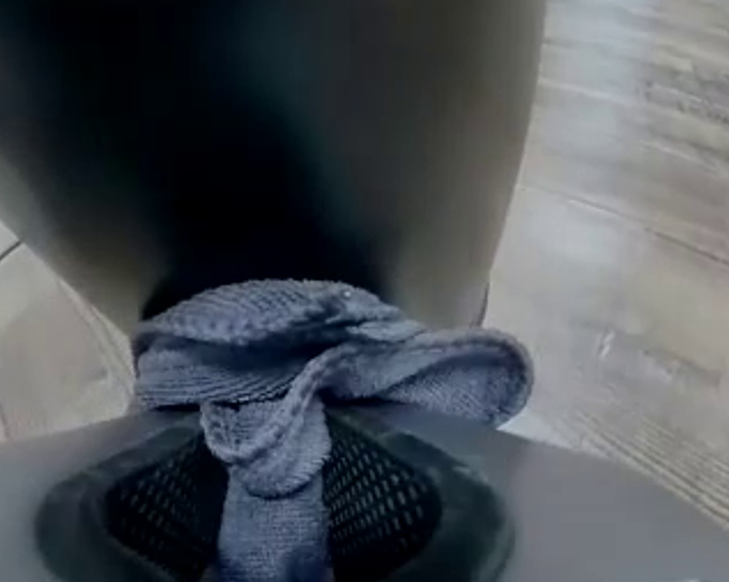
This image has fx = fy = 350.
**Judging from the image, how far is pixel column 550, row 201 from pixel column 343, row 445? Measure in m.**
0.236 metres

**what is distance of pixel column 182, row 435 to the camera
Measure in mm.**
77 millimetres

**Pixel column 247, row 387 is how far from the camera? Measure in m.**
0.091 metres

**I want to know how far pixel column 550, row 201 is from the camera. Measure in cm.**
24.7 centimetres

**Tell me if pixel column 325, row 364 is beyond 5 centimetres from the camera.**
Yes

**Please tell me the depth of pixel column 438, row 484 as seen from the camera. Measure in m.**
0.067 metres

